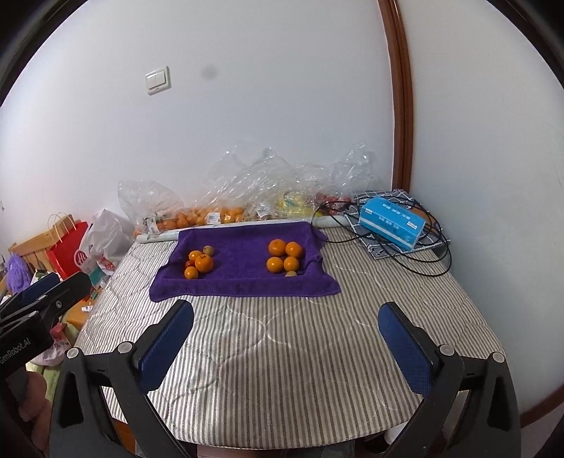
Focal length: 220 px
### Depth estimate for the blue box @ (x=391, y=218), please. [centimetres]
Approximately 46.5cm.

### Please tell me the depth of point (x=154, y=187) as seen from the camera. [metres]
Approximately 0.522m.

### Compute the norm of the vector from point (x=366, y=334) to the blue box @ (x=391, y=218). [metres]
Approximately 0.278m.

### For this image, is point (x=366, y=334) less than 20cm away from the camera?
No.

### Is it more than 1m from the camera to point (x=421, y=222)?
No.

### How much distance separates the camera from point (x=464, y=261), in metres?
Approximately 0.421m.

